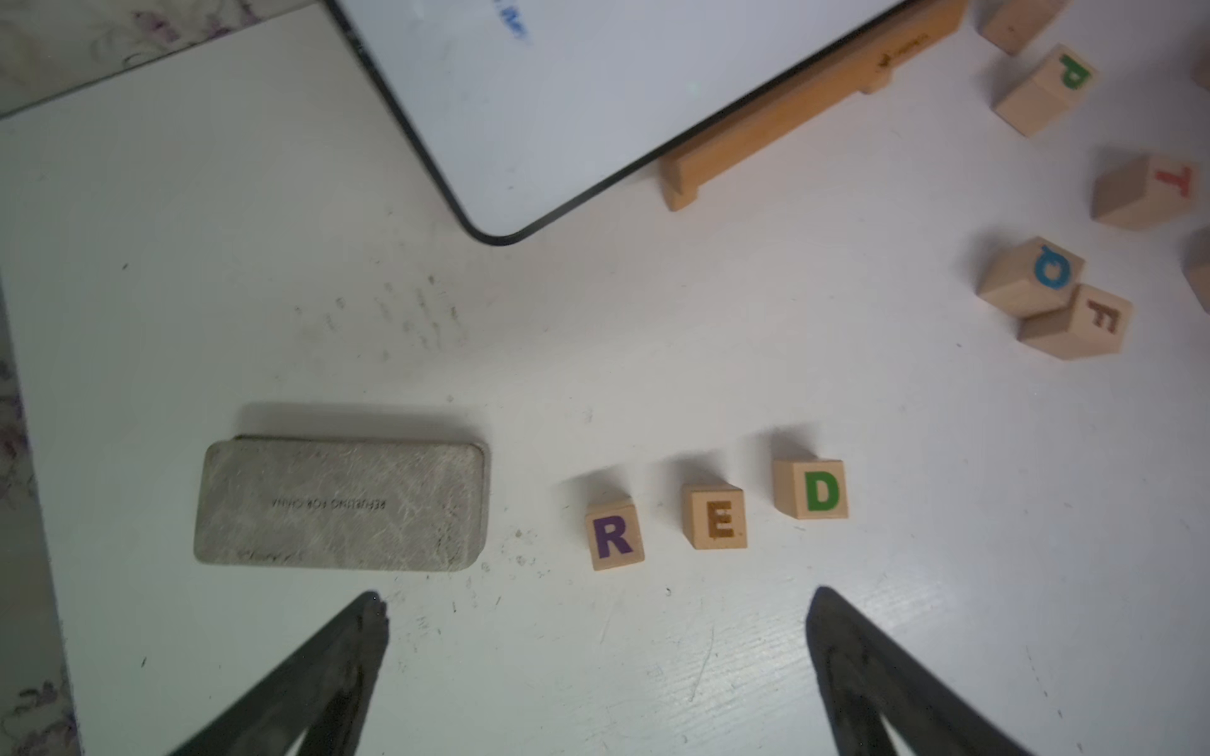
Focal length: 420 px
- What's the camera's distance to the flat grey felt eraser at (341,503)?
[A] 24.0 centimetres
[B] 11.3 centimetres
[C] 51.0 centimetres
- [A] 24.0 centimetres
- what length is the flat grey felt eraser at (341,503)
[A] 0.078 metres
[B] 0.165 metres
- [B] 0.165 metres
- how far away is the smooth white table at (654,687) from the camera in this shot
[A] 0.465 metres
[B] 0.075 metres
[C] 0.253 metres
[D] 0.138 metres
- [C] 0.253 metres
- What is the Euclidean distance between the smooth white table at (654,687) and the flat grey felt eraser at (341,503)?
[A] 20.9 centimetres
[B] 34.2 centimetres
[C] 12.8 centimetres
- [A] 20.9 centimetres
